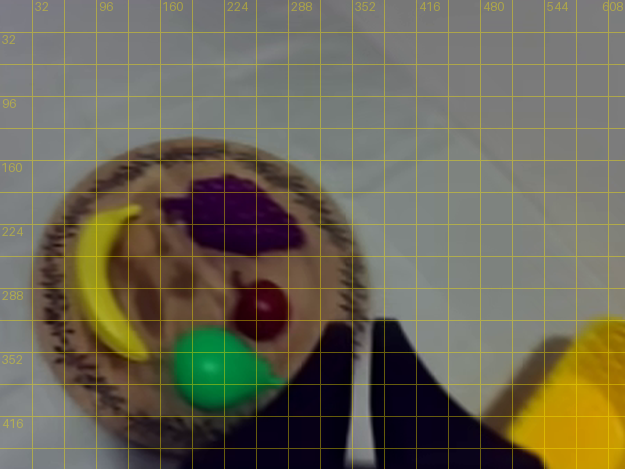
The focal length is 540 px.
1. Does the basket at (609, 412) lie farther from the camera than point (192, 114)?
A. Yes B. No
B
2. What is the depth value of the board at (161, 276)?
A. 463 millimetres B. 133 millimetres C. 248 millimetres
A
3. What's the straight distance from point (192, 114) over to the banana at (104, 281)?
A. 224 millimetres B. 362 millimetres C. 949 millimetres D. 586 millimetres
A
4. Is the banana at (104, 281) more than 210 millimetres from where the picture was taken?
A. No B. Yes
B
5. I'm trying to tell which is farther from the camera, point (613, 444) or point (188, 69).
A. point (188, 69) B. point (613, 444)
A
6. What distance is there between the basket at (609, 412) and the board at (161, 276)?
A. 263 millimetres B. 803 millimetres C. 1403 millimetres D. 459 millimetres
D
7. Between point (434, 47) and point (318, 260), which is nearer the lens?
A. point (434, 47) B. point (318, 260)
B
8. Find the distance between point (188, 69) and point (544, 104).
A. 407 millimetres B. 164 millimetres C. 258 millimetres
A
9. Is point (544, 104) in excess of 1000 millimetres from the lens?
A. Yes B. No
B
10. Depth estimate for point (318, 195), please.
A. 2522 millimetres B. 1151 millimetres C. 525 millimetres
C
